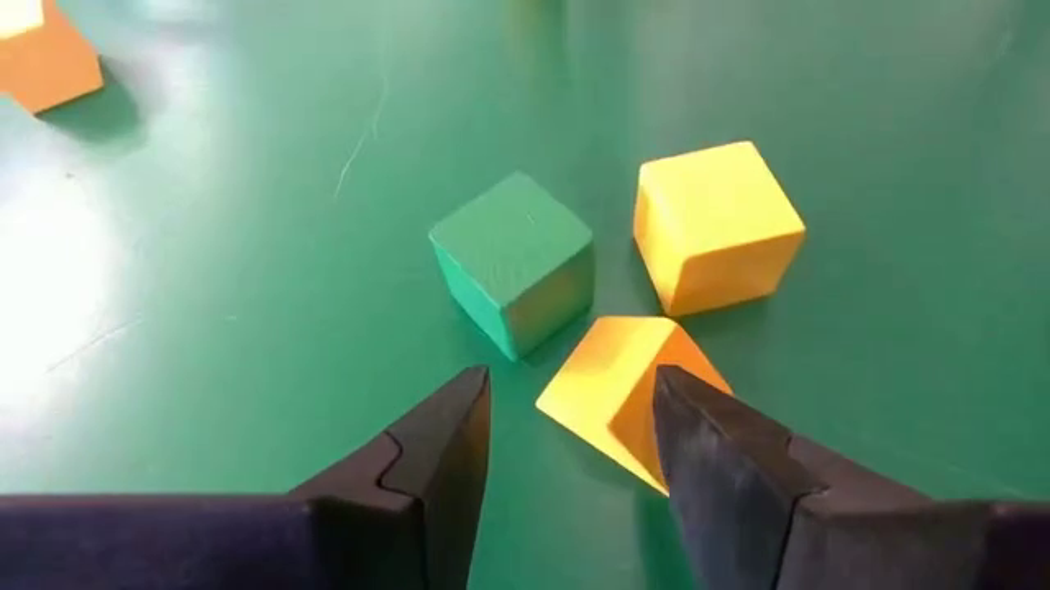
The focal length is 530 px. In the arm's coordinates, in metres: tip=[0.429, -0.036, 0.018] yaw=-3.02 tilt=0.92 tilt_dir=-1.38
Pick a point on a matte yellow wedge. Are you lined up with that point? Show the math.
Matte yellow wedge: pixel (624, 394)
Where the gripper would land if lowered straight down: (579, 412)
Error right in the image ≈ 0.010 m
Error up in the image ≈ 0.001 m
Image right, in the arm's axes = (cos(yaw), sin(yaw)) = (cos(-3.02), sin(-3.02)) = (-0.993, -0.121)
Image up, in the arm's axes = (-sin(yaw), cos(yaw)) = (0.121, -0.993)
Move = error right × image right + error up × image up = 0.010 × (-0.993, -0.121) + 0.001 × (0.121, -0.993) = (-0.010, -0.002) m
Goal = tip + move = (0.429, -0.036) + (-0.010, -0.002) = (0.419, -0.038) m
Length of the move = √((-0.010)² + (-0.002)²) = 0.010 m
Lined up (within 0.02 m)? 0.010 < 0.02, so yes
